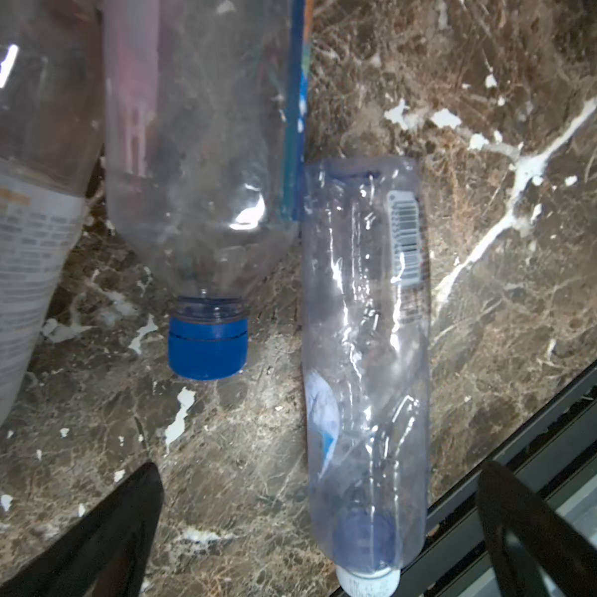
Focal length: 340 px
In a horizontally flipped copy of this image, which side of the blue-capped bottle near 205,207 would the crushed white-capped bottle near 365,362 be on, left or right?
Options: right | left
Answer: left
Would swinging the camera right bring the blue-capped bottle near 205,207 closer to the middle of the image?
Options: yes | no
Answer: no
